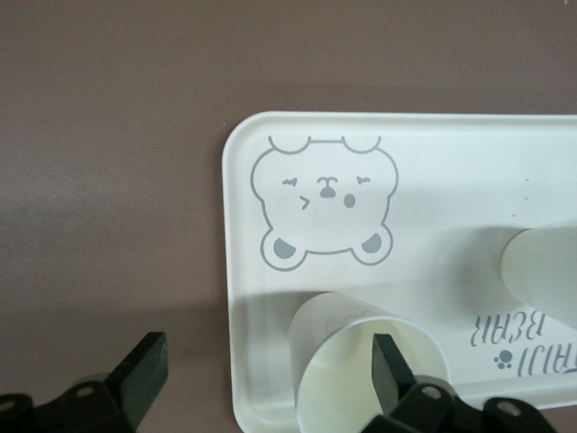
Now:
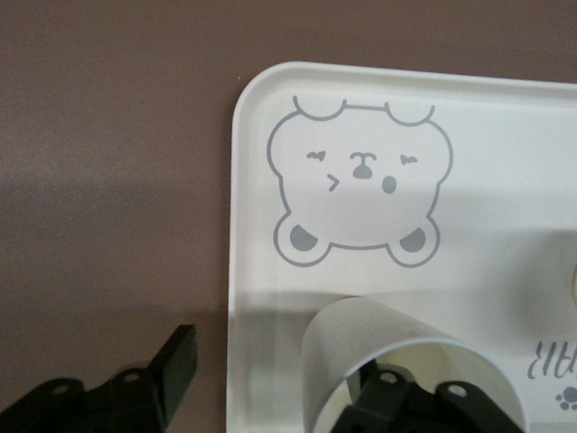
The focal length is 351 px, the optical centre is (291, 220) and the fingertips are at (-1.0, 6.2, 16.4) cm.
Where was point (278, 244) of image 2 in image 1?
[264, 255]
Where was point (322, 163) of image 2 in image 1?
[295, 188]
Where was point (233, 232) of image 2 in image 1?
[228, 248]
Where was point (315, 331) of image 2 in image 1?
[299, 321]
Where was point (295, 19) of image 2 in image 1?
[267, 76]
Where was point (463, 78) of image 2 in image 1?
[400, 115]
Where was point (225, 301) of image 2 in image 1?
[225, 303]
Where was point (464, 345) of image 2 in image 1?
[407, 321]
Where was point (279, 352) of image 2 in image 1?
[271, 340]
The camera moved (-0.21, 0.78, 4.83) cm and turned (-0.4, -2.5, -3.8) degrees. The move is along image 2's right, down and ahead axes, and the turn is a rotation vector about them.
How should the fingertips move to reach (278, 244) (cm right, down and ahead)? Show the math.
In image 1: (264, 255)
Lens distortion: small
Without the rotation = (264, 255) rotated by (0.4, 2.5, 3.8) degrees = (277, 251)
Disparity in y = 251 − 244 = 7 px, too small to triangulate
Estimated depth ≈ 18.8 cm
Right of the camera = (x − centre x) × depth / focal length = (278 − 291) × 18.8 / 351 = -0.7 cm
Down from the camera = (y − centre y) × depth / focal length = (244 − 220) × 18.8 / 351 = 1.3 cm
Offset = (right, down, depth) − fingertips = (-0.7, 1.3, 18.8) − (-1.0, 6.2, 16.4) = (0.3, -4.9, 2.4) cm
Would closing now pinch that exact spot? no
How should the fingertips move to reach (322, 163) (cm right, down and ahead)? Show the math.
In image 1: (295, 188)
Lens distortion: small
Without the rotation = (295, 188) rotated by (0.4, 2.5, 3.8) degrees = (313, 186)
Disparity in y = 186 − 163 = 23 px
Pixels from centre = 186 − 220 = -34 px
Depth = (focal length × move down − pixels from centre × move ahead) / disparity = (351 × 0.78 − (-34) × 4.83) / 23 = (273.78 − (-164.22)) / 23 = 438 / 23 = 19.0 cm
Right of the camera = (x − centre x) × depth / focal length = (322 − 291) × 19.0 / 351 = 1.7 cm
Down from the camera = (y − centre y) × depth / focal length = (163 − 220) × 19.0 / 351 = -3.1 cm
Offset = (right, down, depth) − fingertips = (1.7, -3.1, 19.0) − (-1.0, 6.2, 16.4) = (2.7, -9.3, 2.6) cm
Would closing now pinch that exact spot? no
